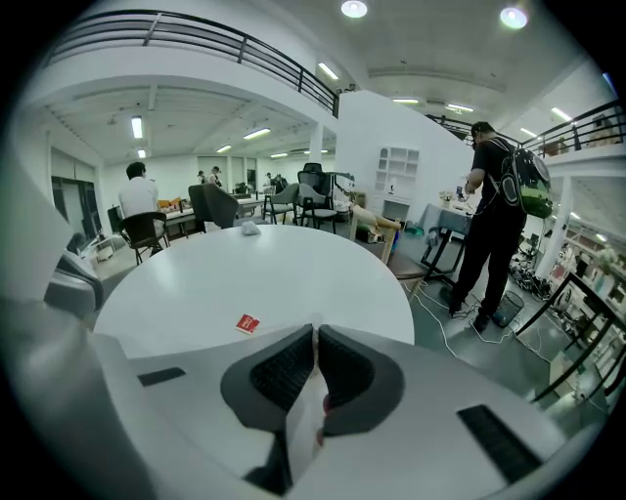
[request] Where in the image do you see a white crumpled wad, and how far from the camera (in m)?
[reply] 249,229, 0.37 metres
[request] Tell me the distance from the camera to pixel 190,229. Use m.
[reply] around 1.93 metres
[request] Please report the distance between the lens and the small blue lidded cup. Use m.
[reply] no small blue lidded cup in view
